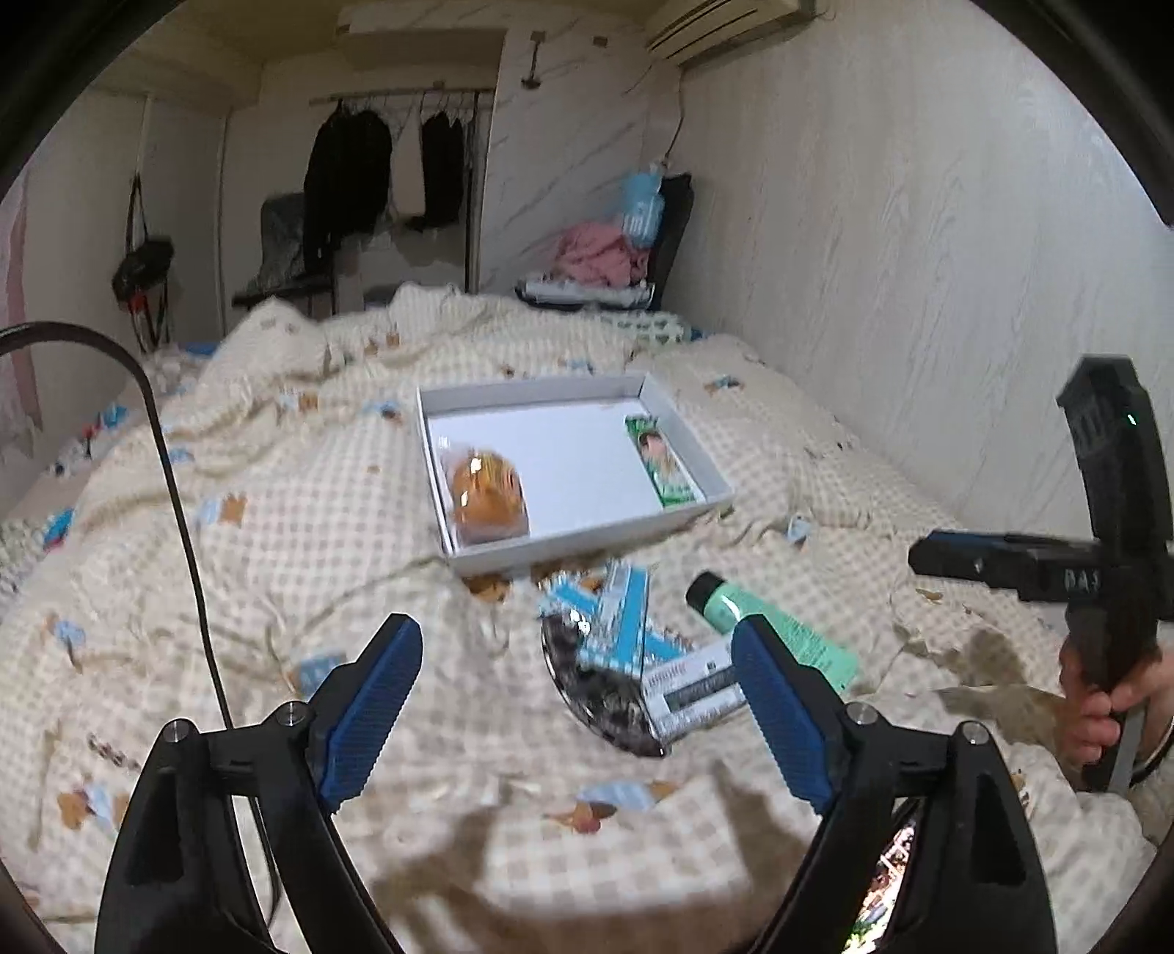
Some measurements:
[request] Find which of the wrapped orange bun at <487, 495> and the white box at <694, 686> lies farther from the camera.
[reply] The wrapped orange bun
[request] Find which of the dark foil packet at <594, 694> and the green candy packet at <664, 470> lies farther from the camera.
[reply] The green candy packet
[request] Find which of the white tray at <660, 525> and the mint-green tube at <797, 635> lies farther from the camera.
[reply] The white tray
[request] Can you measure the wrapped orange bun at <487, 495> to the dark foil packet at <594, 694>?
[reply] 170 millimeters
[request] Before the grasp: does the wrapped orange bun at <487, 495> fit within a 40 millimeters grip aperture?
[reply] No
